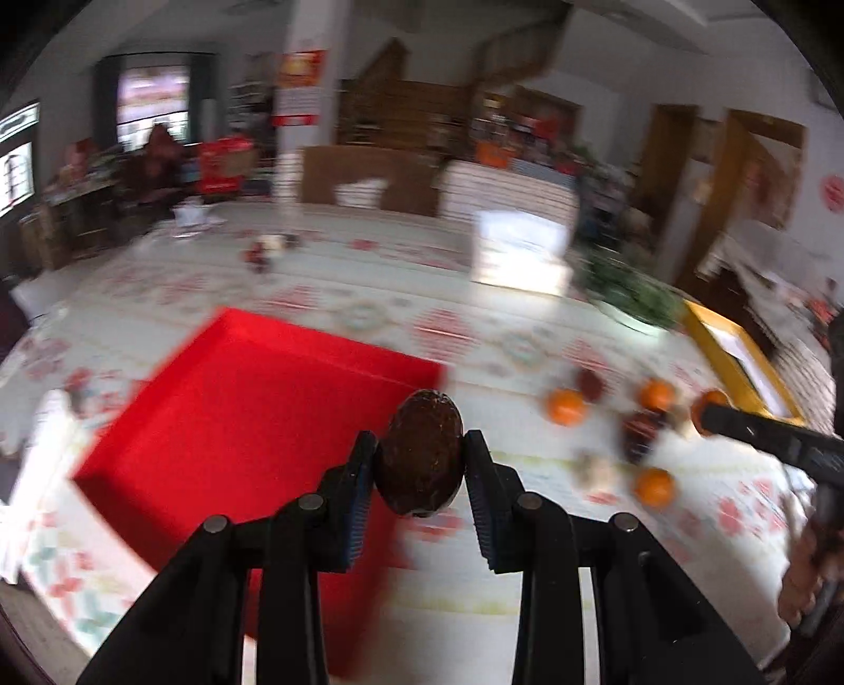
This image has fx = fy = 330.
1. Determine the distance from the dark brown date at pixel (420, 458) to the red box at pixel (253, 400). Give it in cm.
Roughly 19.6 centimeters.
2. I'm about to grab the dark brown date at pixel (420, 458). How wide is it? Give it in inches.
About 1.1 inches, judging by the image.
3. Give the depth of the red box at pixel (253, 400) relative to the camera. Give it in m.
0.240 meters, roughly.
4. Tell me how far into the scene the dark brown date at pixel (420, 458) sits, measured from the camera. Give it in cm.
Approximately 9.9 centimeters.
